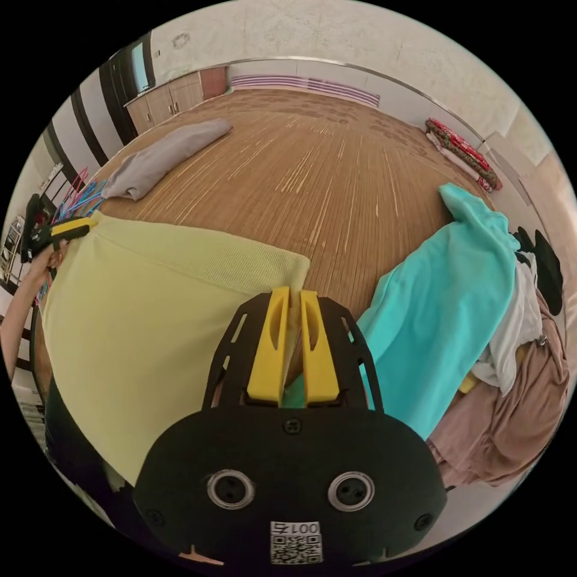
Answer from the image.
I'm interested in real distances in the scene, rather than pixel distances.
Going straight from point x=169, y=295 to point x=413, y=413 covers 302 millimetres.
The range from the camera to point x=200, y=201 is 253 millimetres.
The distance between the lens and point x=322, y=267 is 225 millimetres.
Between point x=353, y=227 and point x=413, y=413, the lens is nearest to point x=413, y=413.
Point x=169, y=295 is at a depth of 186 millimetres.
